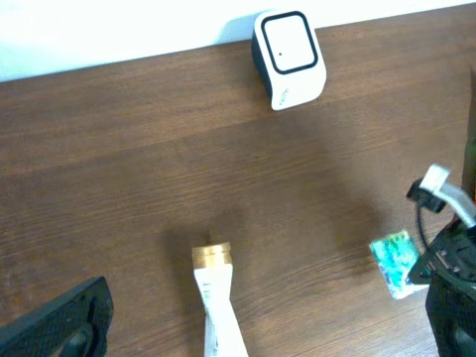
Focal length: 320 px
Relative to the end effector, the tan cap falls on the left.
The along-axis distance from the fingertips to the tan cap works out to 9 in.
